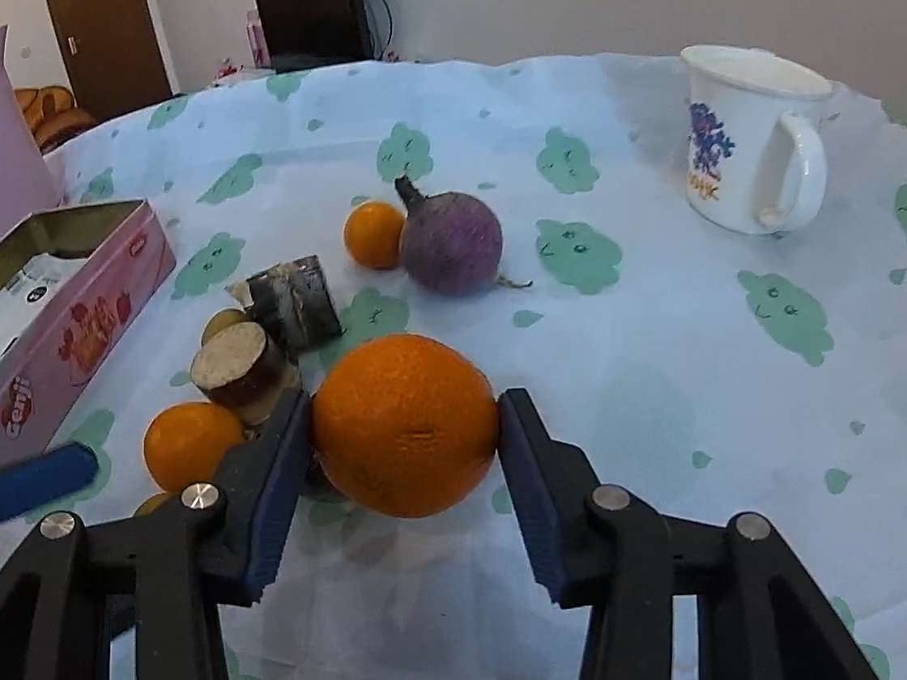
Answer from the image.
1. Judging by the image, which way, down or up, should the orange at (406,418) go to reach the purple-brown fruit at (451,243)?
up
2. Does sliding the purple-brown fruit at (451,243) across to the orange at (406,418) bring it closer to the camera or take it farther from the camera?
closer
3. Does the orange at (406,418) measure more than 8 centimeters in width?
no
4. Does the purple-brown fruit at (451,243) measure more than 3 centimeters in width?
yes
